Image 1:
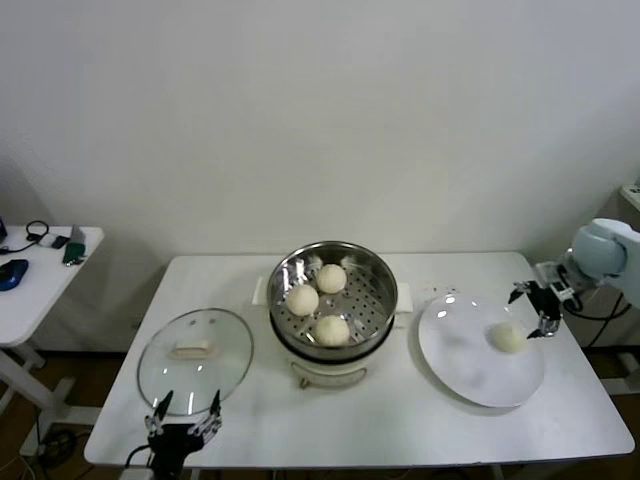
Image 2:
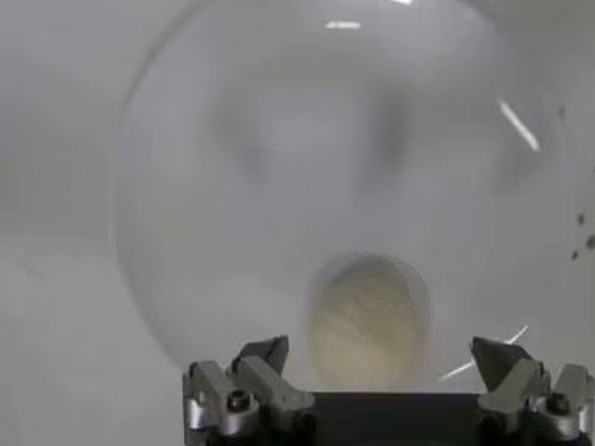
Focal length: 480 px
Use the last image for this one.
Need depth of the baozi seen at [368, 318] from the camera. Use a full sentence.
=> From the look of it, the baozi seen at [368, 318] is 33.7 cm from the camera.
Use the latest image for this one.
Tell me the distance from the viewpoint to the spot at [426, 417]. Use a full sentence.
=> The spot at [426, 417] is at a depth of 14.8 cm.
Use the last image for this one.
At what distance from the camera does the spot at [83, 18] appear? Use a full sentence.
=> From the look of it, the spot at [83, 18] is 34.0 cm from the camera.
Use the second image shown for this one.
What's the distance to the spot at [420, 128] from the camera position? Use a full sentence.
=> The depth of the spot at [420, 128] is 34.0 cm.
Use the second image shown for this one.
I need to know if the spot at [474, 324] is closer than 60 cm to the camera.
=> yes
